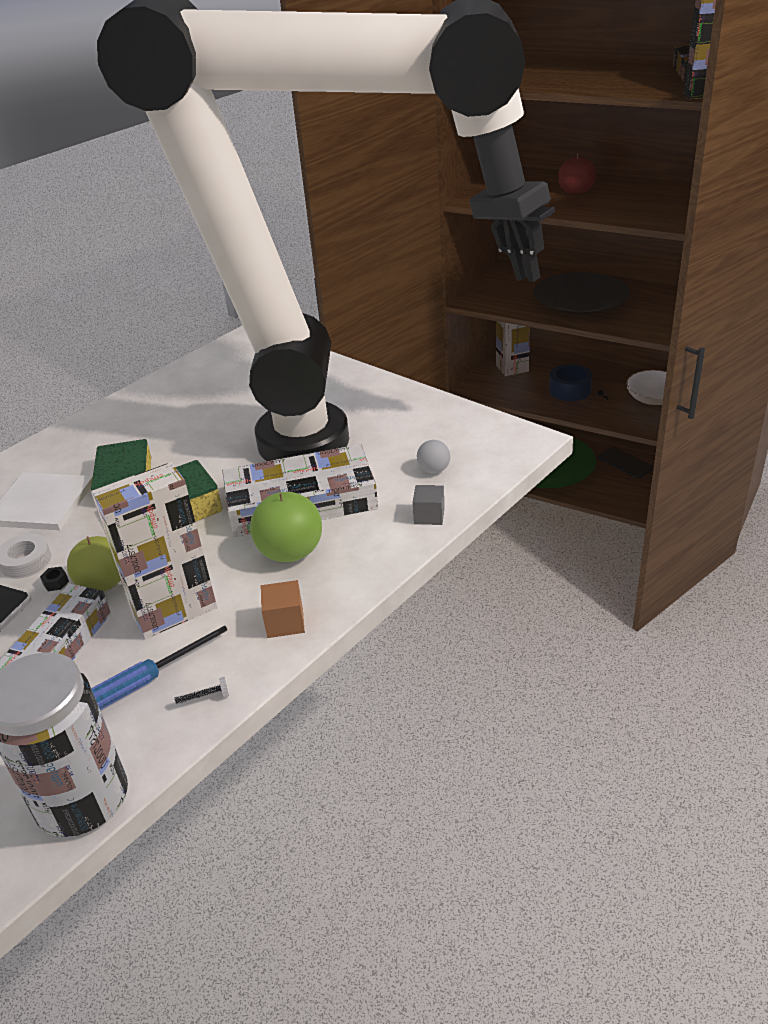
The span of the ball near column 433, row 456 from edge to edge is 0.040 m.
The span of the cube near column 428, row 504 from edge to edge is 0.036 m.
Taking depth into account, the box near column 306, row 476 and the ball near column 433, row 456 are 0.160 m apart.
